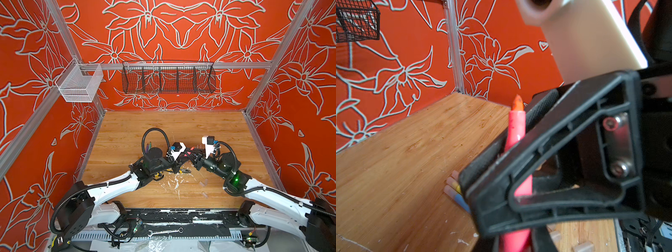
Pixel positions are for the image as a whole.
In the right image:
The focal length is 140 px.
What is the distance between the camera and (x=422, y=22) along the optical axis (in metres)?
0.558

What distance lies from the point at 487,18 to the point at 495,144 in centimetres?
67.7

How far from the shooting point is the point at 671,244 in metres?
0.265

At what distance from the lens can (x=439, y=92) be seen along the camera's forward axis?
72.2 cm

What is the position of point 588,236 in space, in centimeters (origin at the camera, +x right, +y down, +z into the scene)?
(16.8, 20.3, 27.6)

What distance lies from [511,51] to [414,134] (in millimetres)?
486

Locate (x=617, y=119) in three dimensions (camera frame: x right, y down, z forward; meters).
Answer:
(0.050, -0.003, 0.059)

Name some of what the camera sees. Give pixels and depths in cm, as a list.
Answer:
- pink pen [517, 126]: 7.3 cm

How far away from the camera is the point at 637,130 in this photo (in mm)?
60

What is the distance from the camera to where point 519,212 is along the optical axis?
55 millimetres

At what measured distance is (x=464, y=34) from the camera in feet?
2.192

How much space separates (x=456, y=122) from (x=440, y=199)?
0.287 meters

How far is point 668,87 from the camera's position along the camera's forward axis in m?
0.058

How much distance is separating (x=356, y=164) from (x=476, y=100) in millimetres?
452

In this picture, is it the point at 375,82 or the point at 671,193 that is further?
the point at 375,82

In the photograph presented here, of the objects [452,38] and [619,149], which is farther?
[452,38]

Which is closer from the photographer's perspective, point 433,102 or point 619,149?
point 619,149

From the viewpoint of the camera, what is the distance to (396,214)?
12.07 inches
